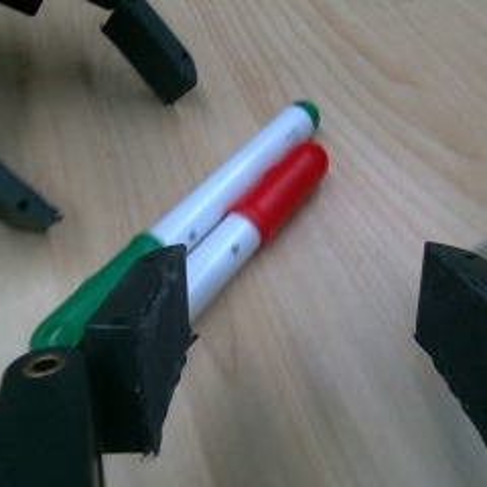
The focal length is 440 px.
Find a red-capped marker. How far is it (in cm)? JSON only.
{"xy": [266, 207], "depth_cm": 14.5}
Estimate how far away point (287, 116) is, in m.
0.171
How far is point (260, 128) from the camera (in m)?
0.188
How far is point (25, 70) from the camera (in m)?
0.200
